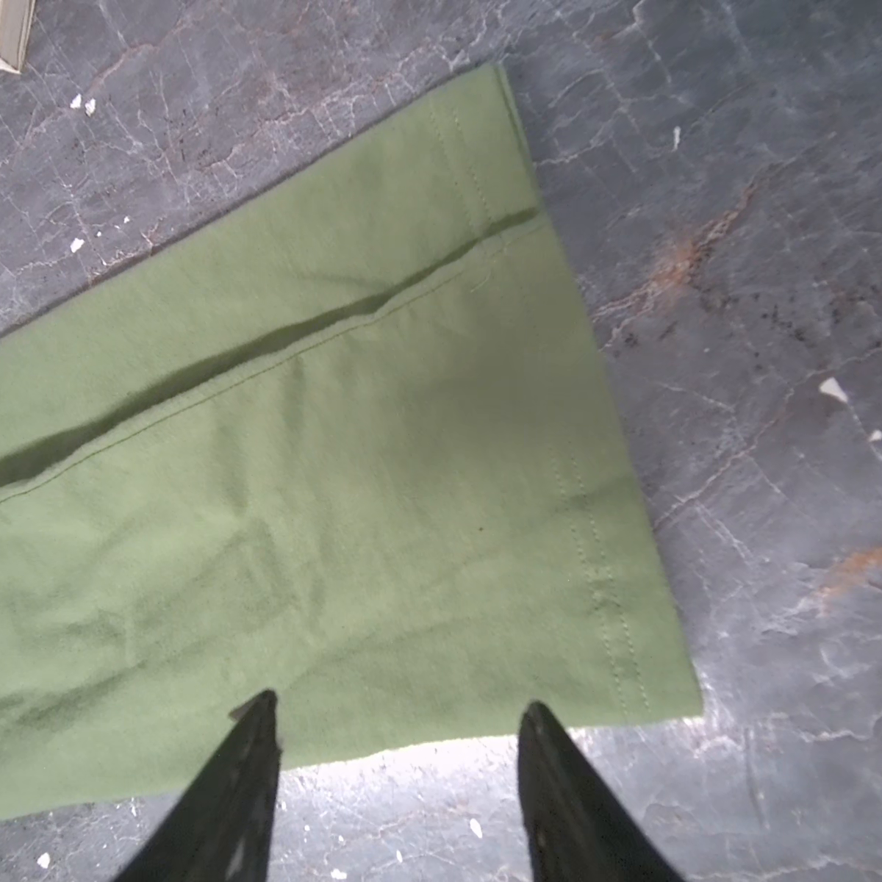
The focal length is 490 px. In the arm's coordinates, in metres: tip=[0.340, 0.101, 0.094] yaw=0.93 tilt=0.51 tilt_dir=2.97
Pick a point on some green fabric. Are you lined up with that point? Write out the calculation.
Green fabric: at (280, 470)
Where the gripper would land: (453, 589)
Gap right in the image ≈ -0.065 m
Gap up in the image ≈ 0.039 m
Image right, in the arm's axes = (cos(yaw), sin(yaw)) = (cos(0.93), sin(0.93)) = (0.598, 0.802)
Image up, in the arm's axes = (-sin(yaw), cos(yaw)) = (-0.802, 0.598)
Move = gap right × image right + gap up × image up = -0.065 × (0.598, 0.802) + 0.039 × (-0.802, 0.598) = (-0.070, -0.029) m
Goal = tip + move = (0.340, 0.101) + (-0.070, -0.029) = (0.270, 0.072) m
Distance to move = √((-0.070)² + (-0.029)²) = 0.076 m
Lined up (within 0.02 m)? 0.076 ≥ 0.02, so no
